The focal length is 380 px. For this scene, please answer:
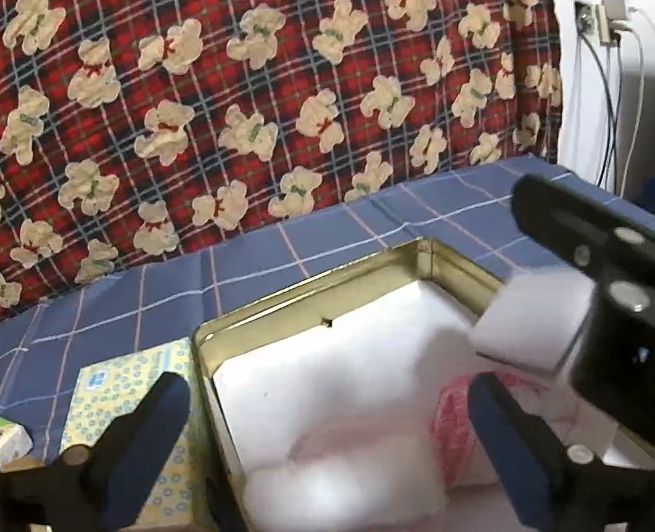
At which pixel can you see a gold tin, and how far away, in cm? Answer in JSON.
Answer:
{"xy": [312, 283], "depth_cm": 27.7}

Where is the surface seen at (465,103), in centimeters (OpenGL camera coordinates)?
(20.3, 24.0, -49.5)

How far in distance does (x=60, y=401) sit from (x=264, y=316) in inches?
8.45

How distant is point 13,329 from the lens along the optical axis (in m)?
0.36

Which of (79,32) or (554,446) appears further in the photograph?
(79,32)

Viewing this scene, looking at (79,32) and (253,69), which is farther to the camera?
(253,69)

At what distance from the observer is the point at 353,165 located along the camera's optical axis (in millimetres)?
494

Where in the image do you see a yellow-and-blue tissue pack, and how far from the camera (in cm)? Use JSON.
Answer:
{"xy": [133, 388], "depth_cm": 19.6}

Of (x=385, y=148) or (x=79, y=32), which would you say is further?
(x=385, y=148)

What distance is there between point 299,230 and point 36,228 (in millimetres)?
331

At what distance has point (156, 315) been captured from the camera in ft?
1.15

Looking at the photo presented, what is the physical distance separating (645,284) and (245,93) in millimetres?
426

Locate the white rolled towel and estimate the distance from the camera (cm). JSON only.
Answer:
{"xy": [343, 494], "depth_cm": 13.0}

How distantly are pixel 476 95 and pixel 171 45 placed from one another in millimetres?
423

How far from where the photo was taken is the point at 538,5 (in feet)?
1.35

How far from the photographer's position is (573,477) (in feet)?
0.20

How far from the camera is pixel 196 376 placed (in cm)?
20.8

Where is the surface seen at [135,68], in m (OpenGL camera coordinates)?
(-0.203, 0.211, -0.322)

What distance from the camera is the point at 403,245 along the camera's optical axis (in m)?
0.29

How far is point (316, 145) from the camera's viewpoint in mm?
464

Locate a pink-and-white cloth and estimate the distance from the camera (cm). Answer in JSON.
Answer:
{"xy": [454, 425], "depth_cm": 15.7}
